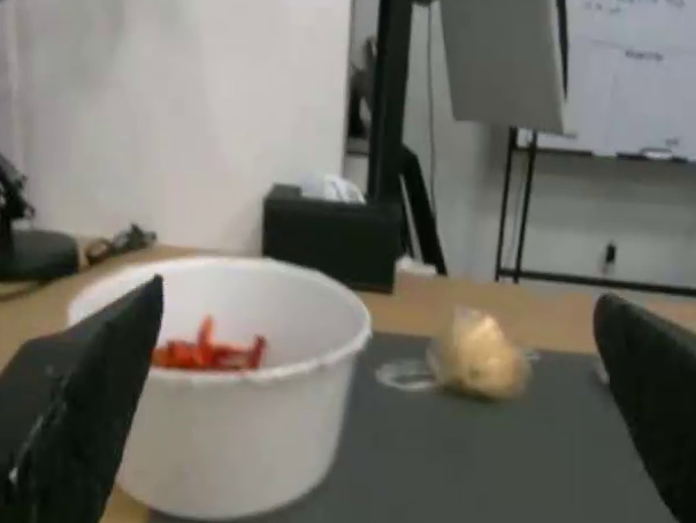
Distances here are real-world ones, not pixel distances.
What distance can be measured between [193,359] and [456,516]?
9.89 inches

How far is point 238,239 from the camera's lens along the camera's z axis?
3.090ft

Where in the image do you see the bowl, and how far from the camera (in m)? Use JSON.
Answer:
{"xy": [242, 392], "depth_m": 0.343}

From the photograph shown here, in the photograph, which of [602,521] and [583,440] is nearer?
[602,521]

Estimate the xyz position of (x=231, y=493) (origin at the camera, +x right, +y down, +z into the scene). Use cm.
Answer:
(-7.8, 11.7, 36.9)

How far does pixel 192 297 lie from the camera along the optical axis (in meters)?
0.530

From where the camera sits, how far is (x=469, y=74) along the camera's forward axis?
2094mm

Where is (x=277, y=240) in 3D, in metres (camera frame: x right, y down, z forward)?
(-0.102, -0.023, 0.812)

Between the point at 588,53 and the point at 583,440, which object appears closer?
the point at 583,440

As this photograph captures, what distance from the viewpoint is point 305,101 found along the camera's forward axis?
0.903 metres

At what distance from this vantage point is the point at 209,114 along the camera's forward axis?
907 millimetres

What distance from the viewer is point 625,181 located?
10.340 ft

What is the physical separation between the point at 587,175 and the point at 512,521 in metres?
3.027

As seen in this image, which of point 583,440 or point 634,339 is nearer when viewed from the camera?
point 634,339

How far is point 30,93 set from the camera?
0.904 meters

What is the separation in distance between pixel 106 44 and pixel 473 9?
1.408 metres

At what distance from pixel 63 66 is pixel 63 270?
28.3 centimetres

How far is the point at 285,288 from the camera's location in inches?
20.98
